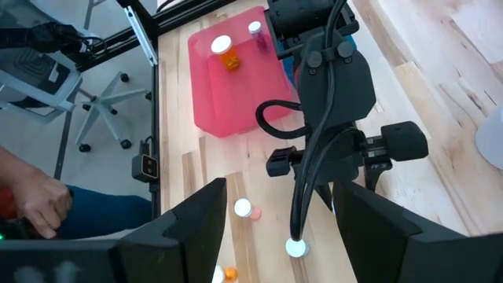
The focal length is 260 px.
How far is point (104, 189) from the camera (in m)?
1.698
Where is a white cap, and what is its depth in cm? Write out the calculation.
Location: (222, 42)
Edge pixels: (211, 44), (231, 44)
Apparent size = 231 - 211 = 20 px
Physical size ≈ 4.5 cm
Distance from the camera = focal length · physical size / apparent size = 260 · 4.5 / 20 = 58.5 cm
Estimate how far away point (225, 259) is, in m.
0.425
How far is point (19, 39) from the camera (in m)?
0.653
